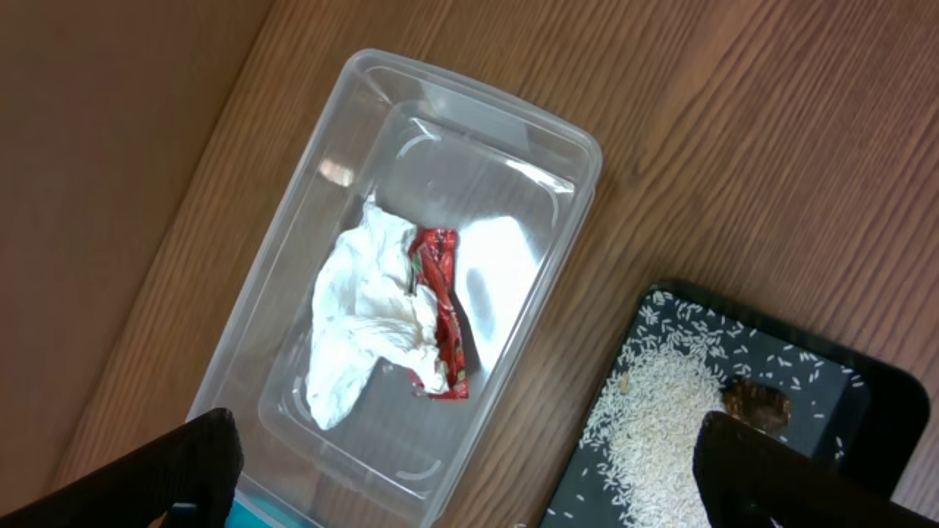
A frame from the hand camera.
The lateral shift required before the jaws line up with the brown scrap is 20.7 centimeters right.
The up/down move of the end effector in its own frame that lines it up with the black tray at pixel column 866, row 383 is 14.4 centimeters down.
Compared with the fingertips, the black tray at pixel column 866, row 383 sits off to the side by 28.0 centimeters right.
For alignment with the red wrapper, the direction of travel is left.
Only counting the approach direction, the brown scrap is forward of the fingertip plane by 19.5 centimeters.
